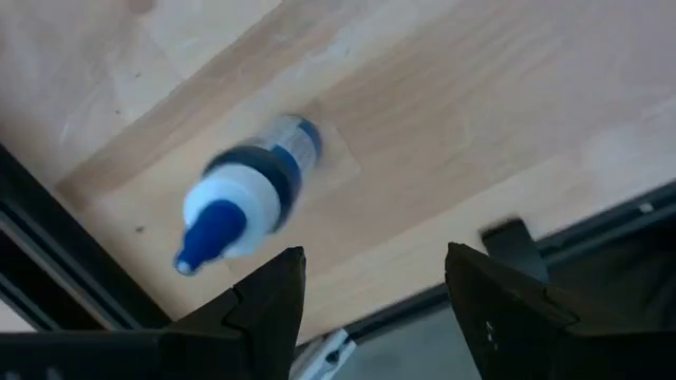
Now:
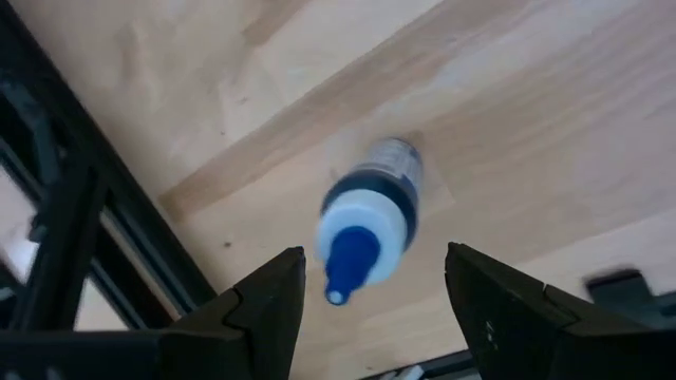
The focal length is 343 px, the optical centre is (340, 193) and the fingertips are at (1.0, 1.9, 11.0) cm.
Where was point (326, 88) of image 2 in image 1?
[223, 59]
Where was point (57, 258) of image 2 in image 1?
out of view
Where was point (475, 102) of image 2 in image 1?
[368, 70]
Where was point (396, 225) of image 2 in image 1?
[266, 199]
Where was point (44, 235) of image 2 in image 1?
out of view
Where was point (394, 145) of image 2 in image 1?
[283, 119]
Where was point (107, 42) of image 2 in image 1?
out of view
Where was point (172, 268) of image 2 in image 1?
[79, 260]
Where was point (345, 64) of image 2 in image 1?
[239, 33]
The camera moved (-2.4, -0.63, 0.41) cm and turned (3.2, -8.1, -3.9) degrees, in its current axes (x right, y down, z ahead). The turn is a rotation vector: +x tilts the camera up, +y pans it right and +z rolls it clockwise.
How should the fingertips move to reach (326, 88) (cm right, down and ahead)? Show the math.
Same point in image 1: (223, 59)
Lens distortion: small
With the camera's turn undone = (223, 59) rotated by (-3.2, 8.1, 3.9) degrees = (285, 79)
Parallax in x = 285 - 326 = -41 px
Pixels from centre = 285 - 340 = -55 px
Depth = (focal length * move right - pixels from centre * move ahead) / parallax = (343 * (-2.4) - (-55) * 0.41) / (-41) = (-823.2 - (-22.55)) / (-41) = -800.65 / (-41) = 19.5 cm
Right of the camera = (x - centre x) * depth / focal length = (326 - 340) * 19.5 / 343 = -0.8 cm
Down from the camera = (y - centre y) * depth / focal length = (88 - 193) * 19.5 / 343 = -6.0 cm
Offset = (right, down, depth) - fingertips = (-0.8, -6.0, 19.5) - (1.0, 1.9, 11.0) = (-1.8, -7.9, 8.5) cm
If I closed now, would that point be between the fingertips? no
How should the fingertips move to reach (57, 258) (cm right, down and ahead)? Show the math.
Same point in image 1: out of view, so can't triangulate
Depth by eye ~ 17.9 cm
Right of the camera ~ -15.0 cm
Down from the camera ~ 3.4 cm
Offset = (right, down, depth) - fingertips = (-15.0, 3.4, 17.9) - (1.0, 1.9, 11.0) = (-16.0, 1.5, 6.9) cm
If I closed now, would that point be between the fingertips? no
